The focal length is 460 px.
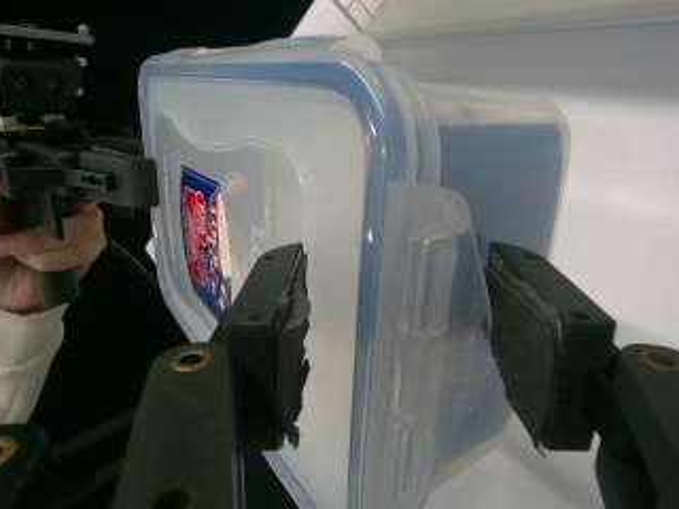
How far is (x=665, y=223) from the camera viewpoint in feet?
0.58

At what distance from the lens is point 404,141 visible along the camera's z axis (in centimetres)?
8.0

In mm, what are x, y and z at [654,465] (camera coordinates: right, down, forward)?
(37, 25, 53)

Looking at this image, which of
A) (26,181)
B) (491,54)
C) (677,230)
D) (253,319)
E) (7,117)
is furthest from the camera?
(491,54)

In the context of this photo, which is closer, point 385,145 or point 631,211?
point 385,145

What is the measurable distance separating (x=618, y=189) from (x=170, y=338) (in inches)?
53.91

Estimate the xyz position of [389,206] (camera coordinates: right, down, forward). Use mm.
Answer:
(9, -9, 82)

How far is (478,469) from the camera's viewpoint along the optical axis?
18.4cm

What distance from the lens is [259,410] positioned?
72 mm

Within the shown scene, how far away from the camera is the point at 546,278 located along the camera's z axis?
0.08 m

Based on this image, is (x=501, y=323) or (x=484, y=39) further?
(x=484, y=39)

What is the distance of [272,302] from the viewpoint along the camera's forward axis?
7.7 centimetres

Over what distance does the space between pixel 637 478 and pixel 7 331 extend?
363 mm

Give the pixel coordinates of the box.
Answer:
[270, 160]

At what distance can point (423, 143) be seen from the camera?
8.2cm

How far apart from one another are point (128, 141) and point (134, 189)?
6.8 centimetres

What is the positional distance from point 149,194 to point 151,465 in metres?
0.20

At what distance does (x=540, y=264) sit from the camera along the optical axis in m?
0.09
